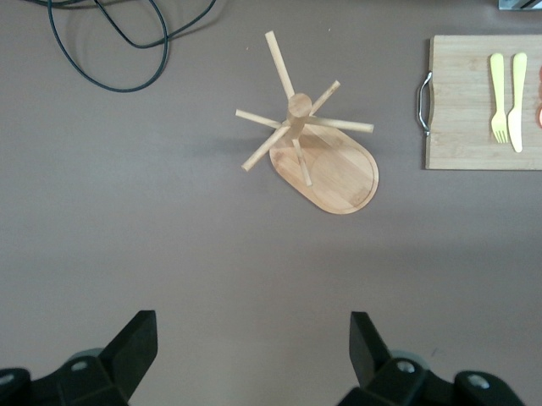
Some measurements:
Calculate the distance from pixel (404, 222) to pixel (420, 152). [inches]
about 5.3 in
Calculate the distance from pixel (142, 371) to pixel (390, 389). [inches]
about 3.9 in
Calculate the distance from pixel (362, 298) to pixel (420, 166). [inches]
about 10.9 in
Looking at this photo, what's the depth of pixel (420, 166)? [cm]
about 61.6 cm
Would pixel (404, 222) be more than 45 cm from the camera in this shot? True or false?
true
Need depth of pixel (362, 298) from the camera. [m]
about 0.637 m
